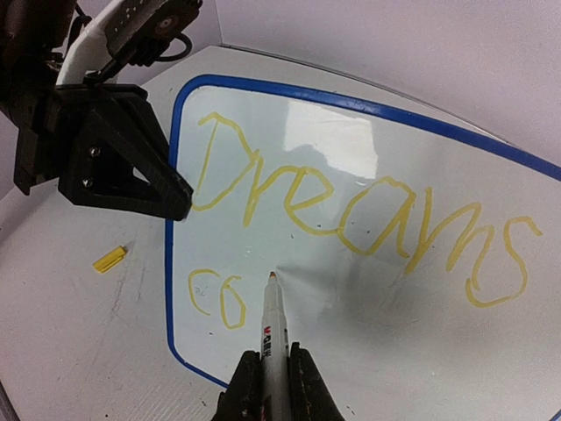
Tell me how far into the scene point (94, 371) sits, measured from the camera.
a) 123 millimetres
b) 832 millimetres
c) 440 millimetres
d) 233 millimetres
d) 233 millimetres

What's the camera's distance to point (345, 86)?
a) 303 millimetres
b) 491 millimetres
b) 491 millimetres

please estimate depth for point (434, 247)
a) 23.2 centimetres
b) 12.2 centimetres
b) 12.2 centimetres

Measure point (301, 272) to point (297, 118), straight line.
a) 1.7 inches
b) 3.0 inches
b) 3.0 inches

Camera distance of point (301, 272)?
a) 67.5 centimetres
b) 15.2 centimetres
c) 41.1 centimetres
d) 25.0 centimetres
b) 15.2 centimetres

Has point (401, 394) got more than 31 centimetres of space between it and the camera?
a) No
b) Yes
a) No

